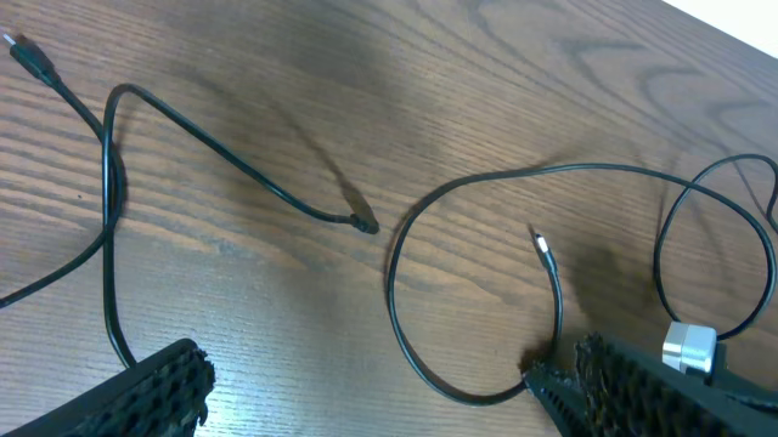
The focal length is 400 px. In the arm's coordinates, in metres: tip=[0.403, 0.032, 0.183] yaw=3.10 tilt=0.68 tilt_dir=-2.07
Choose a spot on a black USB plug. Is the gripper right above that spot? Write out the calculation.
Black USB plug: pixel (28, 54)
Where the gripper would land: (298, 302)
Error right in the picture: about -0.163 m
Error up in the picture: about 0.146 m
Picture right, in the arm's axes = (cos(yaw), sin(yaw)) = (cos(3.10), sin(3.10)) = (-0.999, 0.042)
Picture up, in the arm's axes = (-sin(yaw), cos(yaw)) = (-0.042, -0.999)
Move = error right * picture right + error up * picture up = -0.163 * (-0.999, 0.042) + 0.146 * (-0.042, -0.999) = (0.157, -0.153) m
New position = tip + move = (0.403, 0.032) + (0.157, -0.153) = (0.560, -0.121) m
Distance to move = sqrt(0.157^2 + (-0.153)^2) = 0.219 m
Lined up (within 0.02 m)? 0.219 >= 0.02, so no
